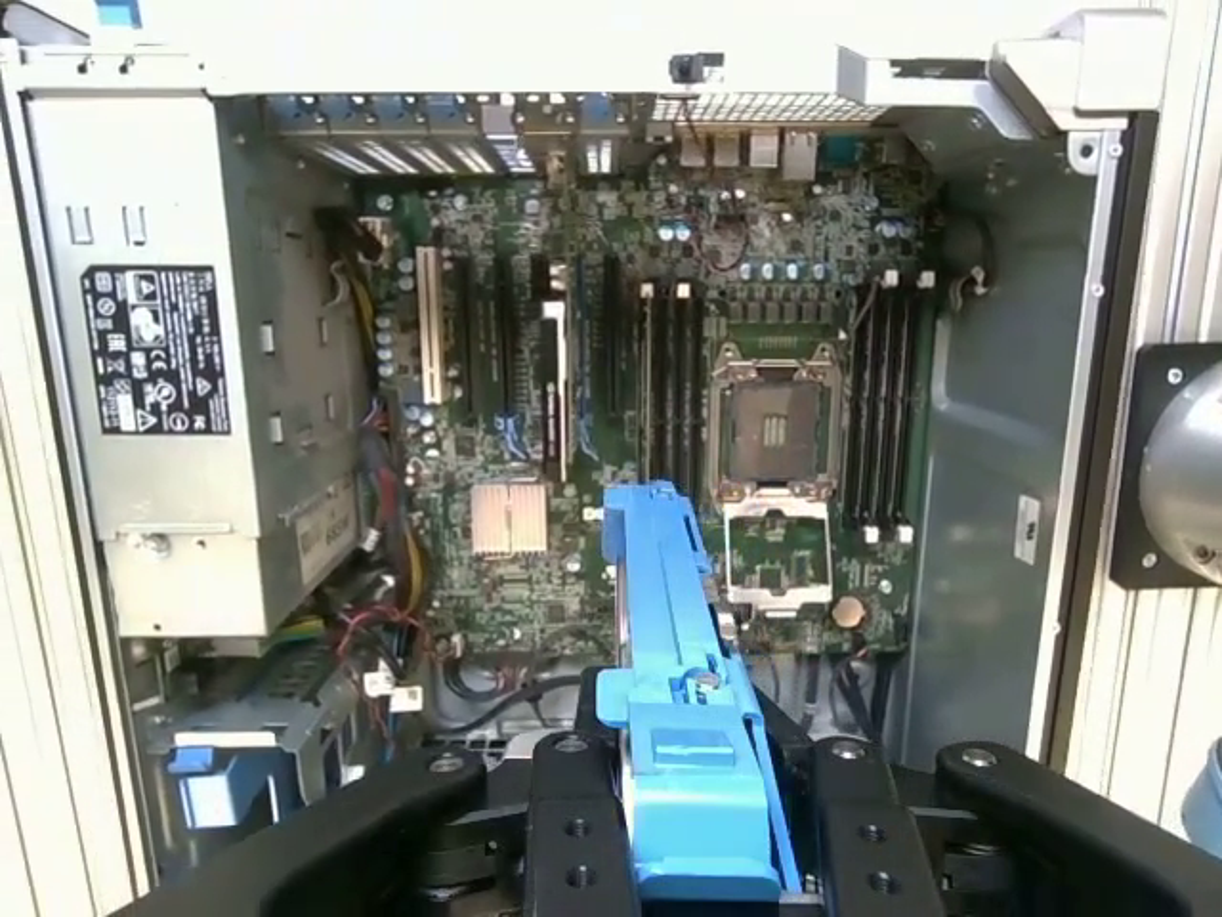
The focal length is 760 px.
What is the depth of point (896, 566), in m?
0.473
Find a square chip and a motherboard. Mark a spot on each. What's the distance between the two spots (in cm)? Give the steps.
Square chip: pixel (774, 415), depth ~ 44.8 cm
Motherboard: pixel (707, 329), depth ~ 43.8 cm
Gap across the image ~ 6.4 cm
Depth gap = 44.8 - 43.8 = 1.0 cm
Straight-line distance = sqrt(gap across the image**2 + depth gap**2) = sqrt(6.4**2 + 1.0**2) = 6.5 cm
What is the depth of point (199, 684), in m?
0.357
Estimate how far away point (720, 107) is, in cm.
30.6
